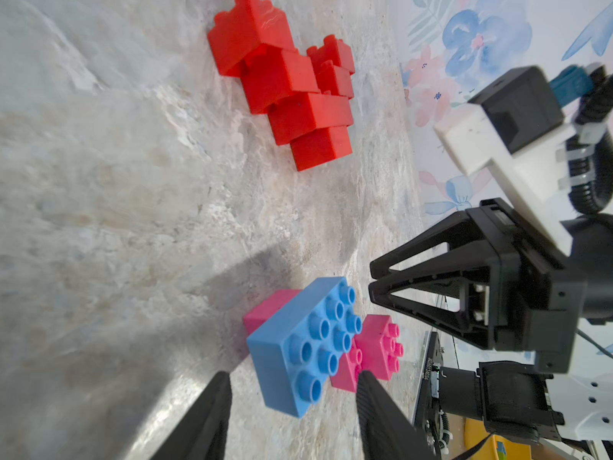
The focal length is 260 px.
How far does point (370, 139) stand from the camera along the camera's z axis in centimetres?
30.7

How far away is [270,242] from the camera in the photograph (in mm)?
146

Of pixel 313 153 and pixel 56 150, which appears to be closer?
pixel 56 150

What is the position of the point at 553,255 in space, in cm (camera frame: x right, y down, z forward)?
(12.6, 1.2, 13.8)

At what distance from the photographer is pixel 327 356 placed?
0.334 feet

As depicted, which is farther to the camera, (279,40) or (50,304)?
(279,40)

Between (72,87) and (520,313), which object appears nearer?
(72,87)

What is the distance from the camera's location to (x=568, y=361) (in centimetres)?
13.9

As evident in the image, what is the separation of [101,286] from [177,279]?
0.083ft

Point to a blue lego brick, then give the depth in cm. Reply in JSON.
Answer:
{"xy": [303, 347], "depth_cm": 9.9}

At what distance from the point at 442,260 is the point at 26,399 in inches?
7.56

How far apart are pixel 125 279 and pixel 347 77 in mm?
185

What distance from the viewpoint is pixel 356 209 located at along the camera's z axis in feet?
0.81

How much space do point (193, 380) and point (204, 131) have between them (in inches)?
3.99

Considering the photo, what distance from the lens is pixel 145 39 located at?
102mm

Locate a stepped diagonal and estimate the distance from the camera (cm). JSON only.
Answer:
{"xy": [290, 92], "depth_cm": 13.5}

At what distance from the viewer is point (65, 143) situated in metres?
0.08

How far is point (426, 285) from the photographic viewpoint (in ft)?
0.57

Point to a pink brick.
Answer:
[271, 308]

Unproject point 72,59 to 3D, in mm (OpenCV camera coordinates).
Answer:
(-76, -52, 81)
